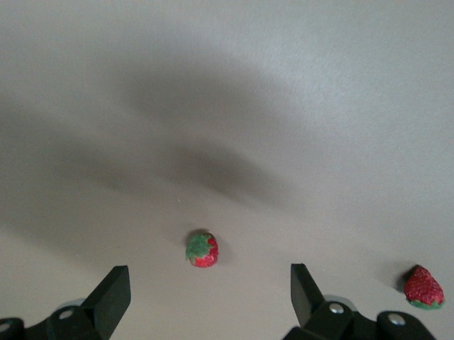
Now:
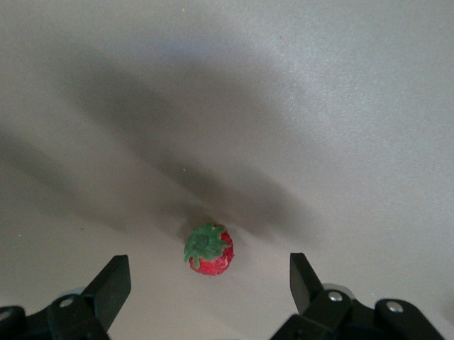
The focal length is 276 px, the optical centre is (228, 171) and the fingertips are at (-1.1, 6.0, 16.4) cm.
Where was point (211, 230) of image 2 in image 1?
[201, 238]
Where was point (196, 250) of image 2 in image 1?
[192, 252]
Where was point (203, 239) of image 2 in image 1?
[196, 244]
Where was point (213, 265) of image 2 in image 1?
[204, 261]
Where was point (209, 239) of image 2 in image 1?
[200, 243]
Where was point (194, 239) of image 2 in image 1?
[191, 245]
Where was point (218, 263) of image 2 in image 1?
[207, 259]
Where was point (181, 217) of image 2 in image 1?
[182, 232]
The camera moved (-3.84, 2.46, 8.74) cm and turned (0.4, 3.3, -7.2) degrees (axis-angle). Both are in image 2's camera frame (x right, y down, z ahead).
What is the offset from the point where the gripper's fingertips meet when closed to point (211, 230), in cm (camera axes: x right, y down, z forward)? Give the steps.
In image 1: (201, 238)
Lens distortion: small
Corrected for the turn = (201, 238) rotated by (-0.4, -3.3, 7.2) degrees = (176, 236)
Disparity in x = 176 - 211 = -35 px
Pixels from centre = 176 - 228 = -52 px
Depth = (focal length · move right - pixels from centre · move ahead) / disparity = (276 · (-3.84) - (-52) · 8.74) / (-35) = (-1059.84 - (-454.48)) / (-35) = -605.36 / (-35) = 17.3 cm
Right of the camera = (x - centre x) · depth / focal length = (211 - 228) · 17.3 / 276 = -1.1 cm
Down from the camera = (y - centre y) · depth / focal length = (230 - 171) · 17.3 / 276 = 3.7 cm
From the fingertips = (right, down, depth) - fingertips = (-1.1, 3.7, 17.3) - (-1.1, 6.0, 16.4) = (0.0, -2.3, 0.9) cm
Between the fingers? no
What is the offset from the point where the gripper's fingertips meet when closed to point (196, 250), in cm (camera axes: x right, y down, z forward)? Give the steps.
In image 1: (192, 252)
Lens distortion: small
Corrected for the turn = (192, 252) rotated by (-0.4, -3.3, 7.2) degrees = (165, 249)
Disparity in x = 165 - 196 = -31 px
Pixels from centre = 165 - 228 = -63 px
Depth = (focal length · move right - pixels from centre · move ahead) / disparity = (276 · (-3.84) - (-63) · 8.74) / (-31) = (-1059.84 - (-550.62)) / (-31) = -509.22 / (-31) = 16.4 cm
Right of the camera = (x - centre x) · depth / focal length = (196 - 228) · 16.4 / 276 = -1.9 cm
Down from the camera = (y - centre y) · depth / focal length = (250 - 171) · 16.4 / 276 = 4.7 cm
From the fingertips = (right, down, depth) - fingertips = (-1.9, 4.7, 16.4) - (-1.1, 6.0, 16.4) = (-0.8, -1.3, 0.0) cm
Between the fingers? maybe
